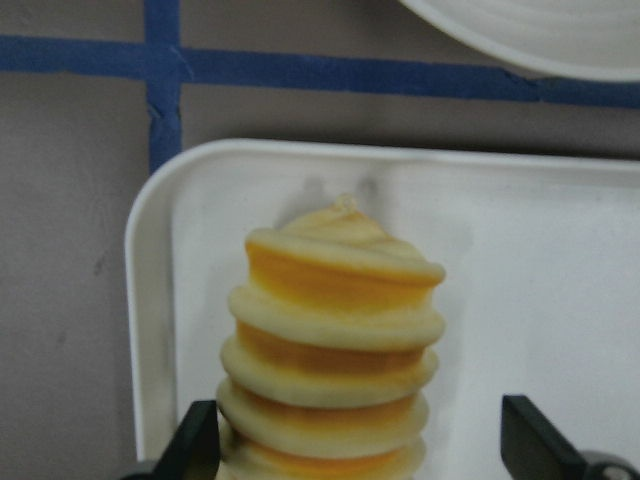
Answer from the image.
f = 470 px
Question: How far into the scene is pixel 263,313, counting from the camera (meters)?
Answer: I'd say 0.121 m.

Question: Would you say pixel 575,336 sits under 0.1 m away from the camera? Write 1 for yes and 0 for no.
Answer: 0

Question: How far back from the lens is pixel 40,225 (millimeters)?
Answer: Maybe 148 mm.

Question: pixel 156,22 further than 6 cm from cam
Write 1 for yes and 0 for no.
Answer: 1

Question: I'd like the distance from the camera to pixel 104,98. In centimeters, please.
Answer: About 13.8 cm.

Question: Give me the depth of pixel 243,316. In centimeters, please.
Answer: 12.5 cm.

